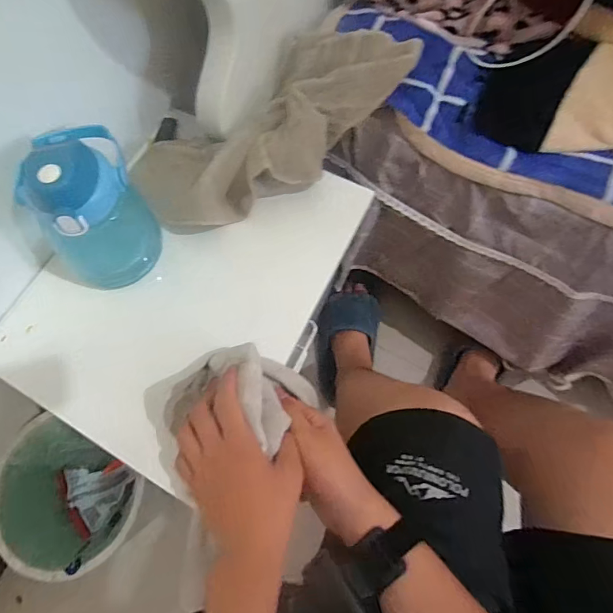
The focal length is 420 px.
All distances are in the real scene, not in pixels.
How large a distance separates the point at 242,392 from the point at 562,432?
38.4cm

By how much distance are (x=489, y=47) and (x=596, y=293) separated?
404mm

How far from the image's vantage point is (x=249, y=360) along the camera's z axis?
0.424 metres

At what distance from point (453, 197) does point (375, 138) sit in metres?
0.146

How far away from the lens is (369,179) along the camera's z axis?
0.657 meters

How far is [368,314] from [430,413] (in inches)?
18.63

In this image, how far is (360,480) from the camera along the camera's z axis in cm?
40.6

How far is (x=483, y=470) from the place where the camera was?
1.469 ft

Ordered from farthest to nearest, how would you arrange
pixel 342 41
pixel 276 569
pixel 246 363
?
pixel 342 41, pixel 246 363, pixel 276 569

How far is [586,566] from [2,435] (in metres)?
0.868

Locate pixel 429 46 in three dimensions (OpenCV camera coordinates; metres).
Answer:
(0.179, -0.385, 0.605)

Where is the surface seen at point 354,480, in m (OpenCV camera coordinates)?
(0.040, 0.155, 0.403)

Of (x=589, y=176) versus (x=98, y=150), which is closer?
(x=98, y=150)

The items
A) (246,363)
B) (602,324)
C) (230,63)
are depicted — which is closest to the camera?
(246,363)

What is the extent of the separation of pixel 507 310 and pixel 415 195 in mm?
282

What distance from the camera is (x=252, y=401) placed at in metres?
0.395

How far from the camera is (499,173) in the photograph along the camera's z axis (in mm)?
595

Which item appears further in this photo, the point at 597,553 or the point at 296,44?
the point at 296,44

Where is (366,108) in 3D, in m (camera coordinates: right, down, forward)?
(0.081, -0.277, 0.567)

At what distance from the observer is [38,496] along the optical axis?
630 millimetres

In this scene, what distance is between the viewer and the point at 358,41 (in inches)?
21.02

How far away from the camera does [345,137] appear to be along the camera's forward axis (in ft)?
2.044

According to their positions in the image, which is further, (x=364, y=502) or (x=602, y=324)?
(x=602, y=324)
